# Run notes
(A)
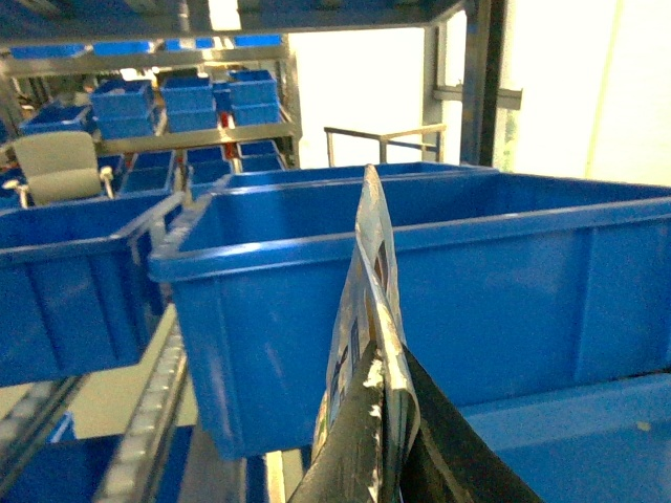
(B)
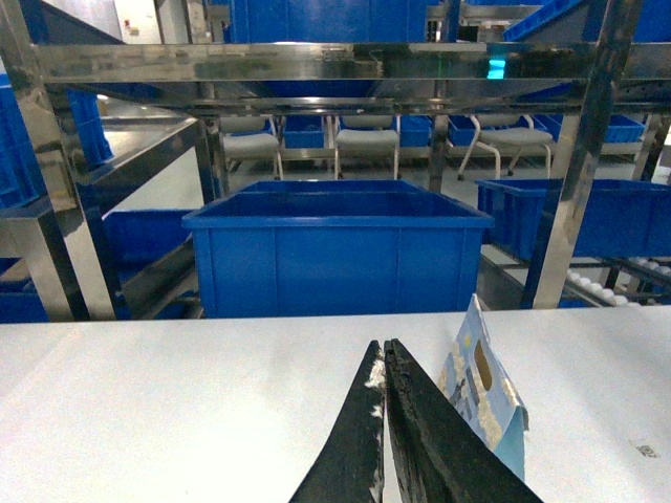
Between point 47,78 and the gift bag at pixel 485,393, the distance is 557 mm.
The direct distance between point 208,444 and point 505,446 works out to 284 mm.
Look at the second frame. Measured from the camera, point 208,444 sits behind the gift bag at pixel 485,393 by 105 mm.
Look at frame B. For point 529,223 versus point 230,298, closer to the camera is point 230,298.
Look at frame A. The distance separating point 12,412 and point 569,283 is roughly 594 mm.
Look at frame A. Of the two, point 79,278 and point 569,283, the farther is point 79,278.
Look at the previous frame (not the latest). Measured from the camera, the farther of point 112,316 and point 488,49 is point 488,49.
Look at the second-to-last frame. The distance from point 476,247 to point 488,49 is 575 mm.
